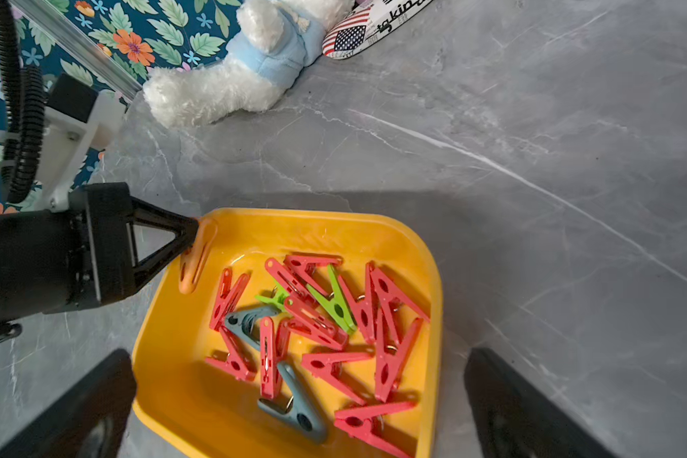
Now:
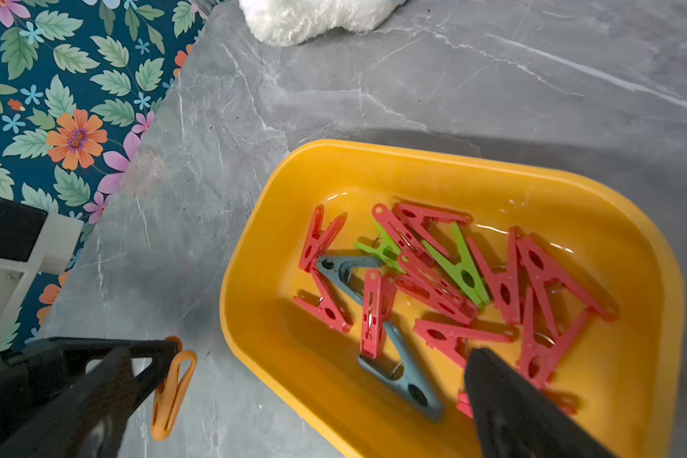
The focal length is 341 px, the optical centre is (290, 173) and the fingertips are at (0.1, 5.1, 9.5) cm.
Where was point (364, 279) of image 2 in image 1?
[260, 327]
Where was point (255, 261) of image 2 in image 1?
[168, 328]
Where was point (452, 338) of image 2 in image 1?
[329, 364]
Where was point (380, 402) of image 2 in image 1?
[276, 437]
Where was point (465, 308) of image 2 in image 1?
[337, 336]
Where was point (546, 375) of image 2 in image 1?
[394, 379]
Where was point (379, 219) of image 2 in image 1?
[271, 271]
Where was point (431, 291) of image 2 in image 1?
[311, 327]
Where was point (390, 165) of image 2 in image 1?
[280, 225]
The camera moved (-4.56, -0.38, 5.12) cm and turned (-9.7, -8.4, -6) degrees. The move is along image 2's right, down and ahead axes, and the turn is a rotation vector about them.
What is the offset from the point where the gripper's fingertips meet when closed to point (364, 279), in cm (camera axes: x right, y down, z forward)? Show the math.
Same point in image 1: (260, 327)
Lens distortion: small
Corrected for the turn = (260, 327) rotated by (9.7, 8.4, 6) degrees = (298, 260)
Disparity in x = 298 − 364 = -66 px
Pixels from centre = 298 − 290 = 8 px
Depth = (focal length × move right − pixels from centre × move ahead) / disparity = (341 × (-4.56) − 8 × 5.12) / (-66) = (-1554.96 − 40.96) / (-66) = -1595.92 / (-66) = 24.2 cm
Right of the camera ≈ 5.3 cm
Down from the camera ≈ 7.0 cm
Offset = (right, down, depth) − fingertips = (5.3, 7.0, 24.2) − (0.1, 5.1, 9.5) = (5.2, 1.9, 14.7) cm
Between the fingers? no
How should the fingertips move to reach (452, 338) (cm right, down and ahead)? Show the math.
Same point in image 1: (329, 364)
Lens distortion: small
Corrected for the turn = (329, 364) rotated by (9.7, 8.4, 6) degrees = (359, 303)
Disparity in x = 359 − 452 = -93 px
Pixels from centre = 359 − 290 = 69 px
Depth = (focal length × move right − pixels from centre × move ahead) / disparity = (341 × (-4.56) − 69 × 5.12) / (-93) = (-1554.96 − 353.28) / (-93) = -1908.24 / (-93) = 20.5 cm
Right of the camera ≈ 9.7 cm
Down from the camera ≈ 9.2 cm
Offset = (right, down, depth) − fingertips = (9.7, 9.2, 20.5) − (0.1, 5.1, 9.5) = (9.6, 4.1, 11.0) cm
Between the fingers? no
